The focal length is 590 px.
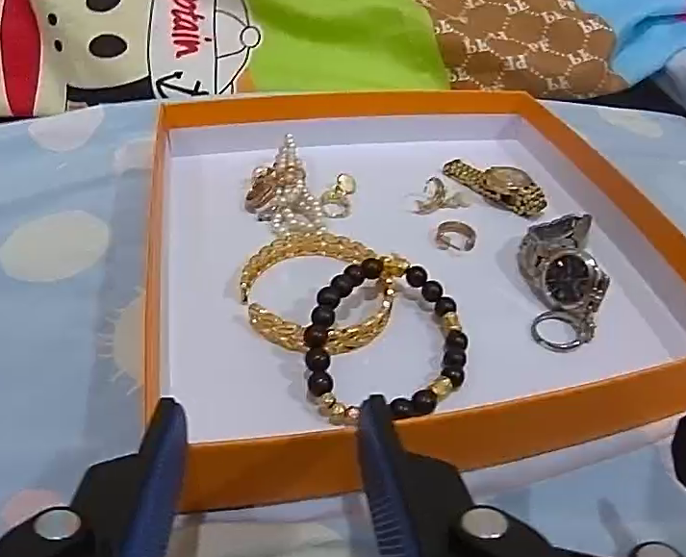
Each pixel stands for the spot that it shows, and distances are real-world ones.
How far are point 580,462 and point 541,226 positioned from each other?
0.379 feet

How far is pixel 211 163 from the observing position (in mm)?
290

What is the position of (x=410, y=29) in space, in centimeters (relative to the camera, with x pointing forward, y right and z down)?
(40.8, 5.3, -18.1)

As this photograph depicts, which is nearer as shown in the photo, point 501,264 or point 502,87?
point 501,264

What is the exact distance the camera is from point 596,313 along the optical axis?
22.5cm

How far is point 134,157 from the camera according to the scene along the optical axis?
292mm

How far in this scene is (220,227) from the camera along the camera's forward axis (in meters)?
0.25

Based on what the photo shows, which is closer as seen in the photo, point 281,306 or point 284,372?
point 284,372

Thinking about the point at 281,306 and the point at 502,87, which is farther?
the point at 502,87

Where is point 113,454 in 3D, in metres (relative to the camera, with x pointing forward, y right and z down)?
(0.162, -0.067, 0.053)

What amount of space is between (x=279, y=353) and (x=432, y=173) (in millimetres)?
144

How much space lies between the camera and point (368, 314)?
0.22 metres

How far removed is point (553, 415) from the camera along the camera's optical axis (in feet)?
0.51

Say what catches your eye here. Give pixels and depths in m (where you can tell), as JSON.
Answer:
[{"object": "beaded bracelet", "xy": [386, 334]}, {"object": "orange box", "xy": [462, 441], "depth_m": 0.152}, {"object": "ring", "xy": [553, 326]}]

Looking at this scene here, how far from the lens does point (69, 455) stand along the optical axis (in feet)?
0.53

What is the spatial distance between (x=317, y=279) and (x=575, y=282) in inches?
3.96

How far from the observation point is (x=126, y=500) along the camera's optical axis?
0.269 feet

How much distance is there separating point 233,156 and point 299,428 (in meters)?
0.17
